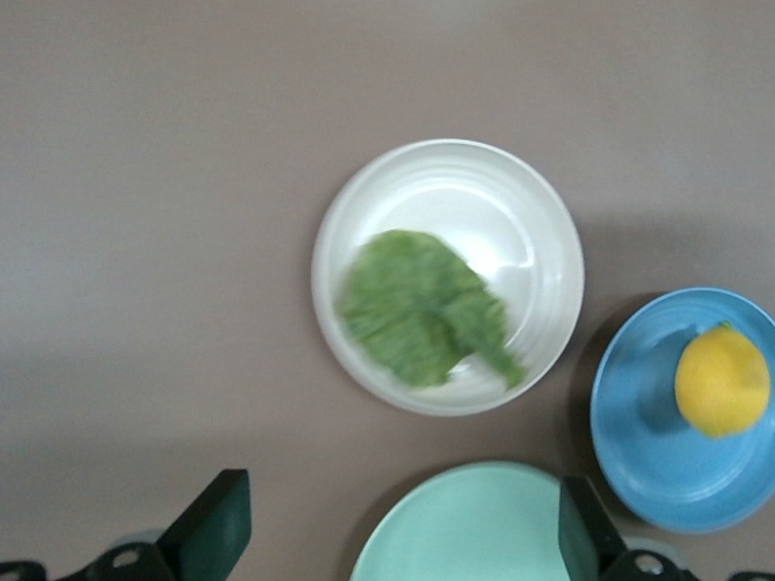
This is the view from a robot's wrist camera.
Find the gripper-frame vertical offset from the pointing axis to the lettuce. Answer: Up by 4 centimetres
